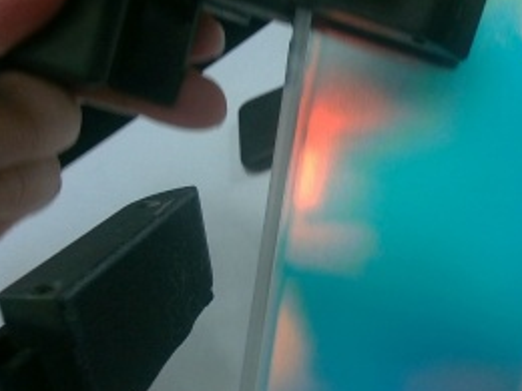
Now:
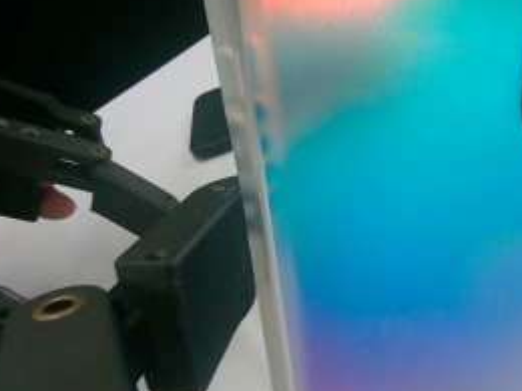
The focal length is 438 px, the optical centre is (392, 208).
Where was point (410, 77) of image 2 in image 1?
out of view
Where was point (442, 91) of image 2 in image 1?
out of view
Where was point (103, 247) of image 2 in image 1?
hidden
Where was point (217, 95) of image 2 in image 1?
[270, 100]
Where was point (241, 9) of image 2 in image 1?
out of view
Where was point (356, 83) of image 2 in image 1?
out of view
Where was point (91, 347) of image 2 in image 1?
on the gripper
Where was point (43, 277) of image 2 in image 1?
hidden
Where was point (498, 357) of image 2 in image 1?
out of view
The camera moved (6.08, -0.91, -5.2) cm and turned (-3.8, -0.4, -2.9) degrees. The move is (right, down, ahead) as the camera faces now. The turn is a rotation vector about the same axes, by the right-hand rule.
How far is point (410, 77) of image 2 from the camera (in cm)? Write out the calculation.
Same point in image 1: out of view, so can't triangulate
Depth ≈ 7.2 cm
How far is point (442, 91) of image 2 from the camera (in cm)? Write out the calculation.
Same point in image 1: out of view, so can't triangulate
Depth ≈ 7.2 cm
